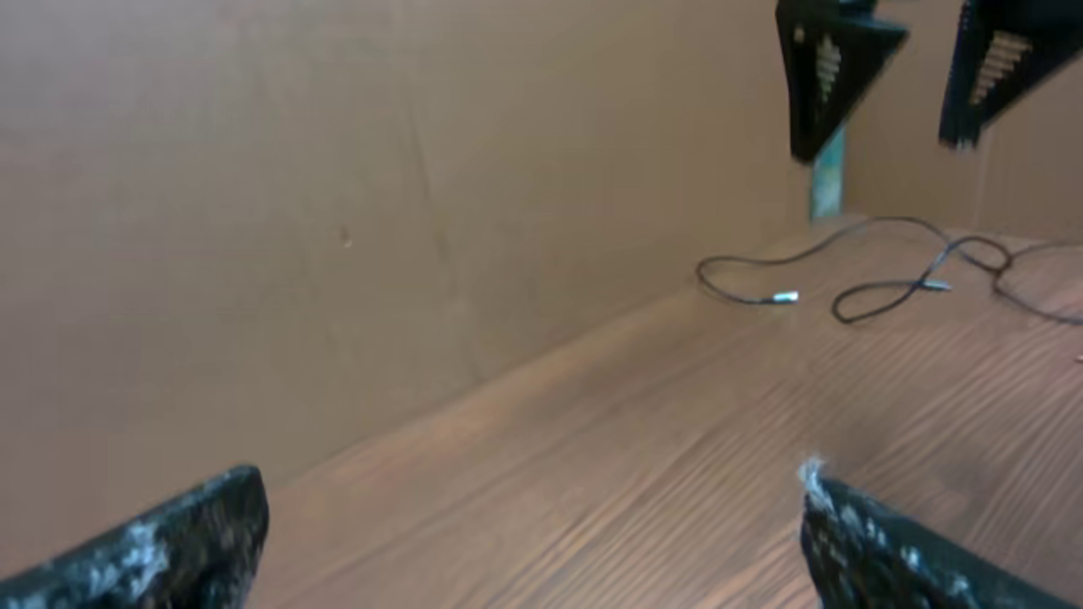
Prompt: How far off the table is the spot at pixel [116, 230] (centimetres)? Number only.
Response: 28.7

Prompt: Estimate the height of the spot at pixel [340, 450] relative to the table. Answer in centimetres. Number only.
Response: 0.0

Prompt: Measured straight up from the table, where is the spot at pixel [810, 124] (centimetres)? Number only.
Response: 30.1

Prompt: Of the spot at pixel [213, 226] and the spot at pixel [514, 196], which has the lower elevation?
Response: spot at pixel [514, 196]

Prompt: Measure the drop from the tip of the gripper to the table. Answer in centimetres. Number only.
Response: 29.1

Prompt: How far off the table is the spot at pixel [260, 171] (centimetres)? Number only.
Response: 30.4

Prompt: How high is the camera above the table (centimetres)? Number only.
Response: 36.1

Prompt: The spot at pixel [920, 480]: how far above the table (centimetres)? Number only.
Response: 0.0

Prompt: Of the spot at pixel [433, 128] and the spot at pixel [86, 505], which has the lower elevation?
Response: spot at pixel [86, 505]

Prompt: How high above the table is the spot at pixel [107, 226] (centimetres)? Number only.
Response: 29.2

